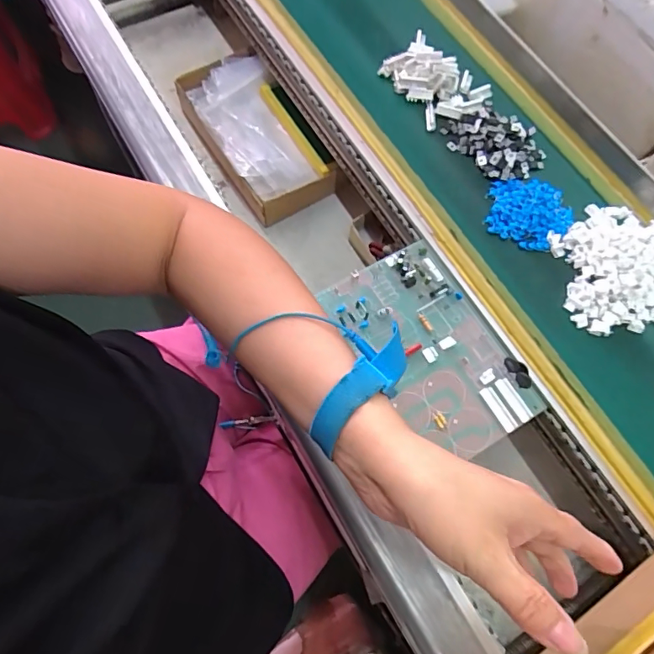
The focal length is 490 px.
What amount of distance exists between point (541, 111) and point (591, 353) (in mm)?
279

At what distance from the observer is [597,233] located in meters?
0.45

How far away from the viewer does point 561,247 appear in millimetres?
454

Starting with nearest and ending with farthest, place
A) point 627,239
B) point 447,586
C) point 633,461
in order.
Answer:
1. point 447,586
2. point 633,461
3. point 627,239

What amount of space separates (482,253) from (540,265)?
0.05 meters

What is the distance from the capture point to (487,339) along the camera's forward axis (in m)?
0.43

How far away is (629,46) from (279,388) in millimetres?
545

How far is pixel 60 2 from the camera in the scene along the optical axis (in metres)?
0.55

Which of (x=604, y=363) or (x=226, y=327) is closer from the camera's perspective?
(x=226, y=327)

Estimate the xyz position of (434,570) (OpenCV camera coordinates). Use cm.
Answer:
(7.7, 17.6, 35.1)

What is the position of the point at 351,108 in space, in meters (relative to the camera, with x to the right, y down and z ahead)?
(0.026, -0.231, 0.516)

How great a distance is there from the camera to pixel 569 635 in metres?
0.22

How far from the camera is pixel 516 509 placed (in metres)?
0.23

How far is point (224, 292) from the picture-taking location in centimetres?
31.0

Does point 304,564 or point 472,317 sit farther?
point 304,564

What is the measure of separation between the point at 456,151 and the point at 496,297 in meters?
0.17

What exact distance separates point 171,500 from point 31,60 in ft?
4.76

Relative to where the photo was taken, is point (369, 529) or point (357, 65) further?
point (357, 65)

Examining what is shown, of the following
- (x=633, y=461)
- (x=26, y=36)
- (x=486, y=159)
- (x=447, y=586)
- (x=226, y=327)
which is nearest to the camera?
(x=226, y=327)

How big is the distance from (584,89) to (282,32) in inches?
14.61

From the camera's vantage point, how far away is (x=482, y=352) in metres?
0.43

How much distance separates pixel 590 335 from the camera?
424 millimetres

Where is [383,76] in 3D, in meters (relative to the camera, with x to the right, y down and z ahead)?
(0.062, -0.272, 0.529)
